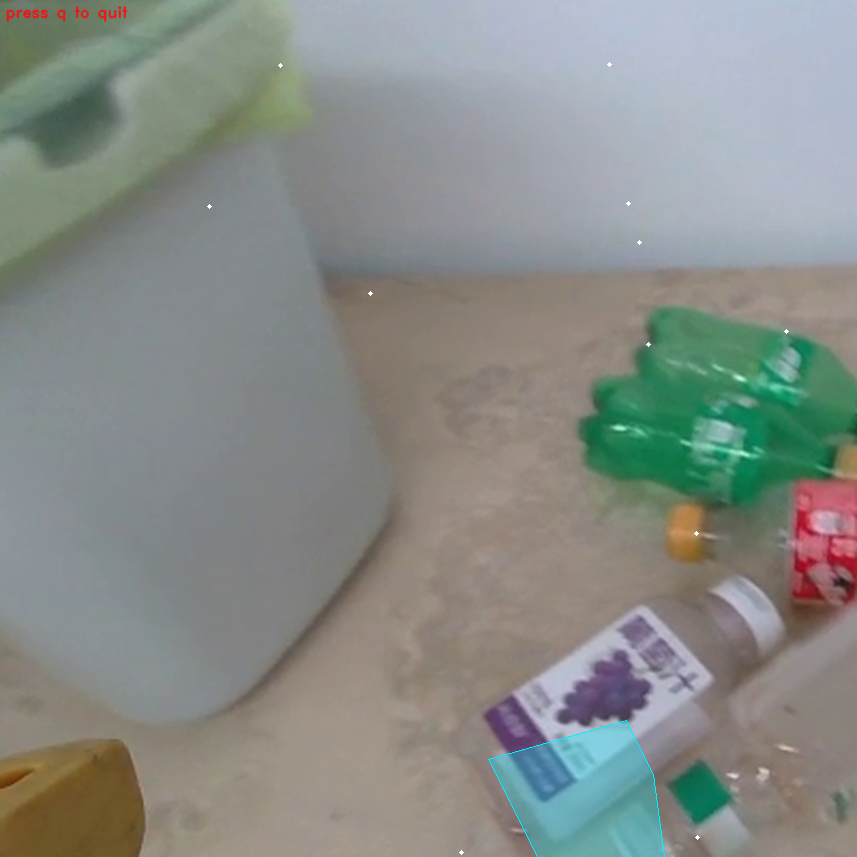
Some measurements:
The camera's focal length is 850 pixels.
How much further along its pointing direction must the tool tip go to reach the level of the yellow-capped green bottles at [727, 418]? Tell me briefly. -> Approx. 13.7 inches.
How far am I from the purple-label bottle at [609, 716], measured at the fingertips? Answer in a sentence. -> The gap is 11.2 inches.
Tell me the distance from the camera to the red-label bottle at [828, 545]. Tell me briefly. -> Somewhere near 15.4 inches.
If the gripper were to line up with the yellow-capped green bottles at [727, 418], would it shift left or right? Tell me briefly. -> Right, I think.
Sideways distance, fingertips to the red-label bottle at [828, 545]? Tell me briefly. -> 4.9 inches to the right or so.
